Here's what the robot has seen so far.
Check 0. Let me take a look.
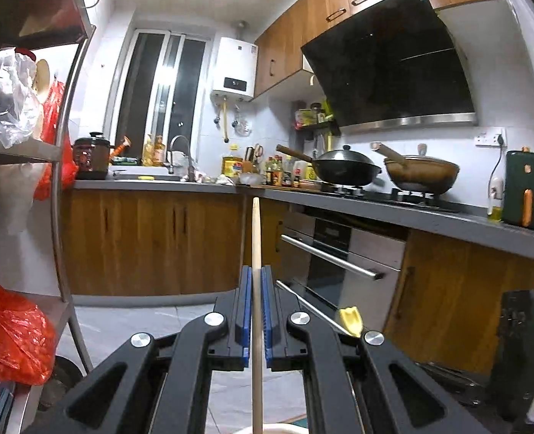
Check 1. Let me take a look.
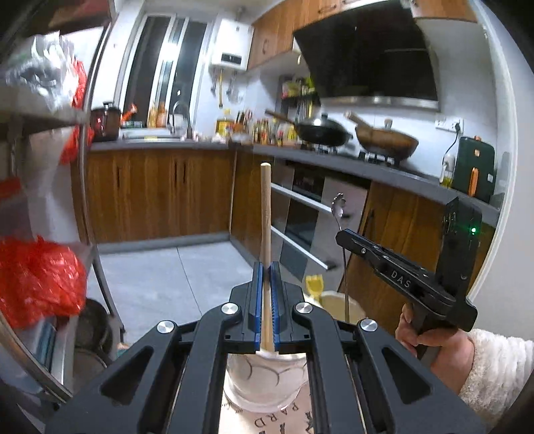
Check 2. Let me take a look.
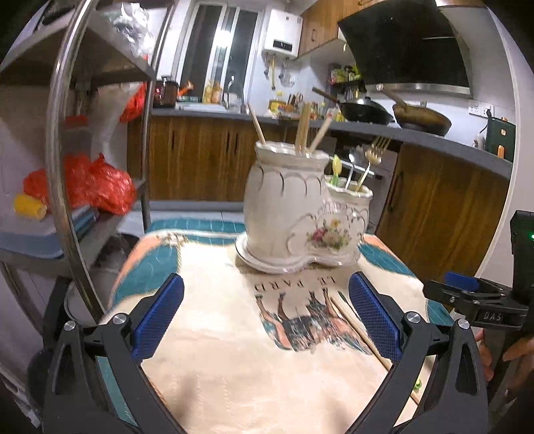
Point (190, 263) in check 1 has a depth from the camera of 132.3 cm.
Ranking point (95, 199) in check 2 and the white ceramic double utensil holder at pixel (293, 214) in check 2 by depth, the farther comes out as point (95, 199) in check 2.
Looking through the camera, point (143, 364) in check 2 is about 11.1 cm away.
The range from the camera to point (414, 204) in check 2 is 52.8 cm.
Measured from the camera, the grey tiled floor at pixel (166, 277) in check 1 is 113.7 cm away.
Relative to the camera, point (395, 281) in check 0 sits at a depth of 54.7 cm.
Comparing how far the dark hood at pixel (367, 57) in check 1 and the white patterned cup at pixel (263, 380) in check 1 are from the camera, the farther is the dark hood.
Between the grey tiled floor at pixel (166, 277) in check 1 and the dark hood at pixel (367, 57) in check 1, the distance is 177.4 cm.
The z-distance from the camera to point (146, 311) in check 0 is 124.7 cm.
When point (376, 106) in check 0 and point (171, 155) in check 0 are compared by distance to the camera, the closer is point (376, 106) in check 0.
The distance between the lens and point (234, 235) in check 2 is 31.7 cm.
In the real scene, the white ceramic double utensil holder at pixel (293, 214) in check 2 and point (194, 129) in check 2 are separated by 138.2 cm, point to point.
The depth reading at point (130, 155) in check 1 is 106.6 cm.
